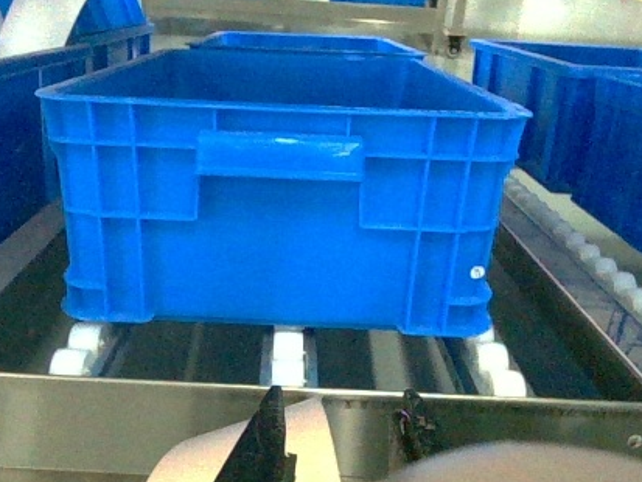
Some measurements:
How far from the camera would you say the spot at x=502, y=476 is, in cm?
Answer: 7.2 centimetres
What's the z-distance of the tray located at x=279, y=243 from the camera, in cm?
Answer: 42.3 centimetres
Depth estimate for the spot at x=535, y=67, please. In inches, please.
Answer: 36.6 inches
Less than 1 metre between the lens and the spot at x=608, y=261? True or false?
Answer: True
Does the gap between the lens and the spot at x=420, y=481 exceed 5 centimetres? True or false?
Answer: True
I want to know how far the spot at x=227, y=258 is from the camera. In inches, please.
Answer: 16.8 inches
